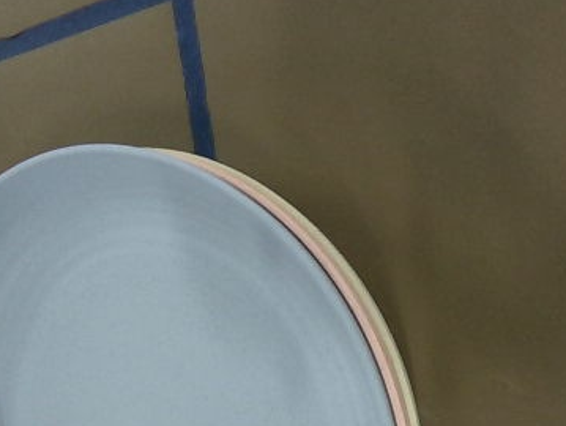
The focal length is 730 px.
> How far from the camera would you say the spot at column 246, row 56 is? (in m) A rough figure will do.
About 0.29 m.
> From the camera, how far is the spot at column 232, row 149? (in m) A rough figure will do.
About 0.29 m.
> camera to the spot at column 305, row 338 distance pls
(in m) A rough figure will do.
About 0.25 m.
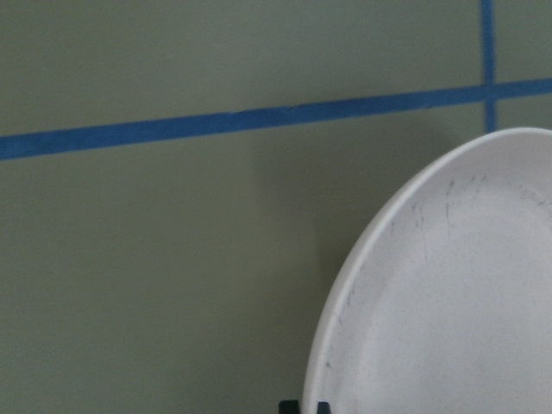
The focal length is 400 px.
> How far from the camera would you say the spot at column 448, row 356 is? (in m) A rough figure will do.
About 0.20 m.
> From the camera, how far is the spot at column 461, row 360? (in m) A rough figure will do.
About 0.20 m.
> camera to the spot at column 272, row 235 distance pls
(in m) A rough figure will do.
About 0.21 m.
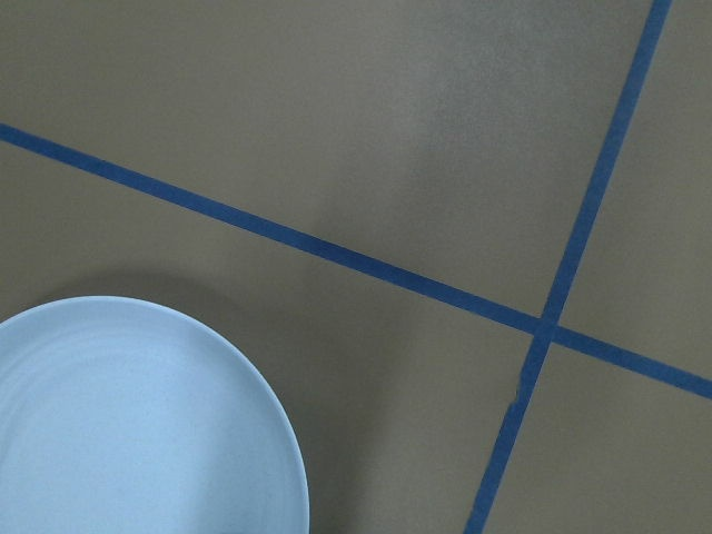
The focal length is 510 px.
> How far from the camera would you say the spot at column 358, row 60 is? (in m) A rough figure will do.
About 0.31 m.
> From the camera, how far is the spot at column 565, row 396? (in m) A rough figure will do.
About 0.29 m.
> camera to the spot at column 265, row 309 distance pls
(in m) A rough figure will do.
About 0.30 m.
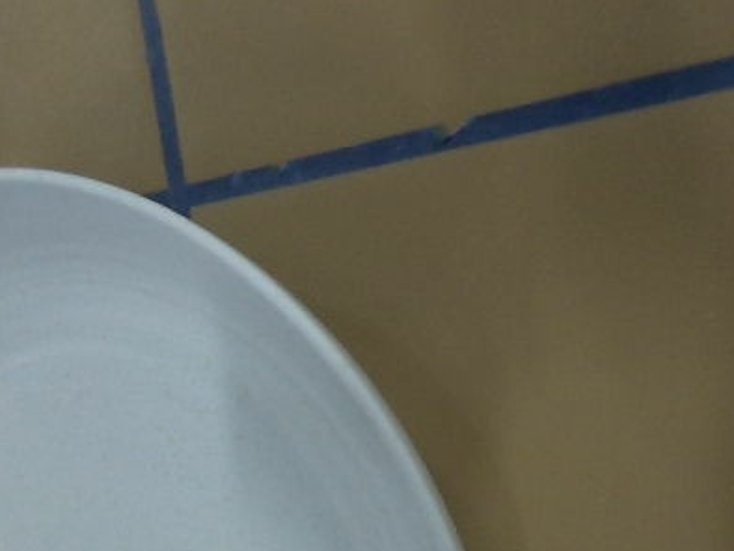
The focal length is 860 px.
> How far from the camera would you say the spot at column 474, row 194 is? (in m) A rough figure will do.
About 0.31 m.
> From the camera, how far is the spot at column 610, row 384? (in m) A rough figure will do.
About 0.28 m.
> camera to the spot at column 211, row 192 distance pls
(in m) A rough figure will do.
About 0.37 m.
